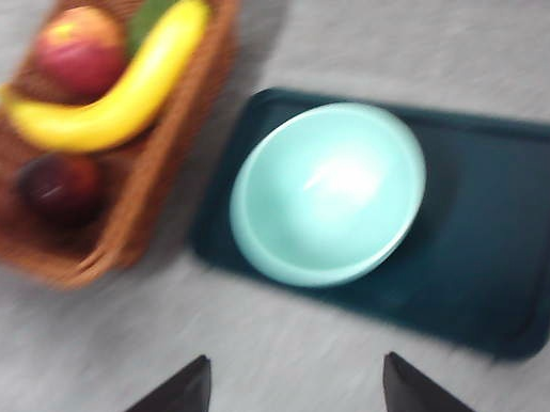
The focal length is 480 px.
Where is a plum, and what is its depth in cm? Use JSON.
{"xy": [62, 186], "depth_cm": 37.4}
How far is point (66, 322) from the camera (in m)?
0.403
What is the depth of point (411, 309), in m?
0.320
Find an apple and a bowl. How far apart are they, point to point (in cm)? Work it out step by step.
Apple: at (80, 48), depth ≈ 40.6 cm
Bowl: at (329, 192), depth ≈ 35.9 cm
Gap in the image plane ≈ 24.2 cm
Depth gap = 40.6 - 35.9 = 4.7 cm
Distance = √(gap in the image plane² + depth gap²) = √(24.2² + 4.7²) = 24.7 cm
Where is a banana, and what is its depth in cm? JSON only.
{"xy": [120, 90], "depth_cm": 40.0}
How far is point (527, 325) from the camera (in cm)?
29.6
